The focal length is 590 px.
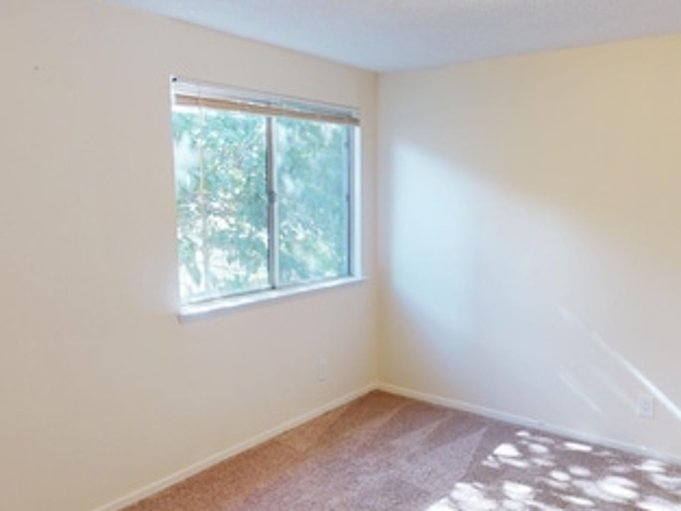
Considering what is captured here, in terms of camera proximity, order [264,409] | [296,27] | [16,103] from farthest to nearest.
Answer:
[264,409] > [296,27] > [16,103]

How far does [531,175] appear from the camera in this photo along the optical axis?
131 inches

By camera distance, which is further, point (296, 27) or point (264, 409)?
point (264, 409)

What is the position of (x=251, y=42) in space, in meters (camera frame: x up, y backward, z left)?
(1.09, -3.10, 0.45)

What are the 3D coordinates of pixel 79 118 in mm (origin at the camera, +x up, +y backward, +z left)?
(551, -2483, 1042)

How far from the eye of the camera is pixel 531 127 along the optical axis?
3284 millimetres

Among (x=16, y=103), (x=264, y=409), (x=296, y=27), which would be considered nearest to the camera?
(x=16, y=103)

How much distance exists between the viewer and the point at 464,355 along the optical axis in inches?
147

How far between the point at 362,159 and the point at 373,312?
40.9 inches

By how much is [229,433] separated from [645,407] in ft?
7.26

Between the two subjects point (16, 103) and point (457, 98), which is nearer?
point (16, 103)

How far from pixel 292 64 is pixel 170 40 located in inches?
30.6

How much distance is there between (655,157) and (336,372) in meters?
2.25

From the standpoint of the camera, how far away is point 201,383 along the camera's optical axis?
3025mm

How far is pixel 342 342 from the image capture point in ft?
12.7

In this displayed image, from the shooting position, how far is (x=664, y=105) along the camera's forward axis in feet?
9.28

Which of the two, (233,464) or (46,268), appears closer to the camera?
(46,268)

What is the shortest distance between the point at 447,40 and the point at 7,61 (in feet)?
6.27

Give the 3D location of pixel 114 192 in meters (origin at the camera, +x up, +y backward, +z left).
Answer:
(0.27, -2.62, 0.96)

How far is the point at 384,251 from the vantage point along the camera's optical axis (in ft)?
13.2

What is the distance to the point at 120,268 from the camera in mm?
2670

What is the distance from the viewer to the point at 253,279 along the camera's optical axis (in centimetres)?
336

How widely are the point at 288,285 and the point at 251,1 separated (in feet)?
5.41
